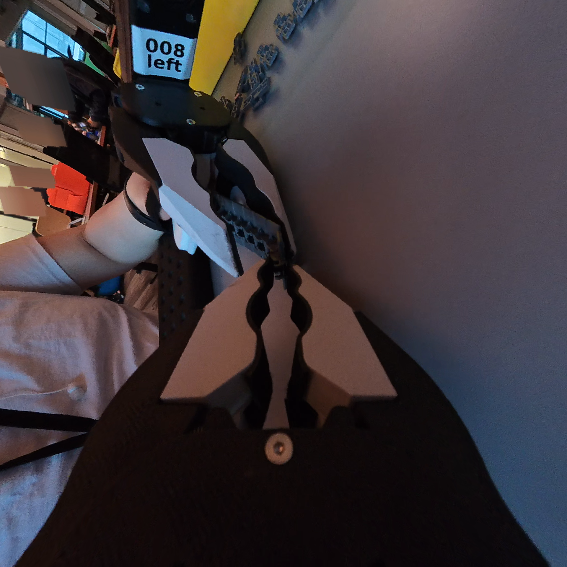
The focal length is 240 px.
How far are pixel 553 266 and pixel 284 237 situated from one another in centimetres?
11.4

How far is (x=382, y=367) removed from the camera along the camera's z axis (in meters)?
0.072

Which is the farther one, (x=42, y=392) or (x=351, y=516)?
(x=42, y=392)

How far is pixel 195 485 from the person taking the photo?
0.148 ft

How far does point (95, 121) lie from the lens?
8.111 ft

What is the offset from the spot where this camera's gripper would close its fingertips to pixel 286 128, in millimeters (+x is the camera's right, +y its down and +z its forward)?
(4, -111, 37)

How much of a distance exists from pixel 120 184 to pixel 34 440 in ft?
7.830

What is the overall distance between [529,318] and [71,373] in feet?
1.276

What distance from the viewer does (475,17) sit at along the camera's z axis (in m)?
0.103

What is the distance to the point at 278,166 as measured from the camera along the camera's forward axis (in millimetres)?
191

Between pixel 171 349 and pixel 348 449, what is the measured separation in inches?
2.33

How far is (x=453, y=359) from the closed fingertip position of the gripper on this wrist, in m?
0.100

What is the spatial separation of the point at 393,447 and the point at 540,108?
12.3 cm

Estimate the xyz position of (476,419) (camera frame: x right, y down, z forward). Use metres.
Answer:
(0.069, 0.049, 0.085)

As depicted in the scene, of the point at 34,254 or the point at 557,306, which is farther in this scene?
the point at 34,254

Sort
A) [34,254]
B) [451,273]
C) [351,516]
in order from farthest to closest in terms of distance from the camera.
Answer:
[34,254]
[451,273]
[351,516]

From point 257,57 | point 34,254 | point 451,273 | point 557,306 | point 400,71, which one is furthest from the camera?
point 34,254

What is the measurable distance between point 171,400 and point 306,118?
0.195m

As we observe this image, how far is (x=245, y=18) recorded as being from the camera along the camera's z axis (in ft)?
0.865

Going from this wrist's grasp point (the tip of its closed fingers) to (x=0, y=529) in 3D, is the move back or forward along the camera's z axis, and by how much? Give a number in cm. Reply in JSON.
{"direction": "forward", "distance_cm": 4.0}

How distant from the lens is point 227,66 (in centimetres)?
29.7

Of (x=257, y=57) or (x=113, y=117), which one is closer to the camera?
(x=113, y=117)

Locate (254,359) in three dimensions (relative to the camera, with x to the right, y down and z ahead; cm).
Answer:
(-0.9, 2.4, 7.4)

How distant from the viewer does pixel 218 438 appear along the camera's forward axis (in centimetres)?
5.2

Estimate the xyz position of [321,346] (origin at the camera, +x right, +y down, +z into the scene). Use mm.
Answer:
(13, 21, 79)

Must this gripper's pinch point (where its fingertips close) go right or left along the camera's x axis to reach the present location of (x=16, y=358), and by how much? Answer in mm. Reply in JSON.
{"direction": "left", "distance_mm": 289}

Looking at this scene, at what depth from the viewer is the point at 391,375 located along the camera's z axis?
0.070 metres
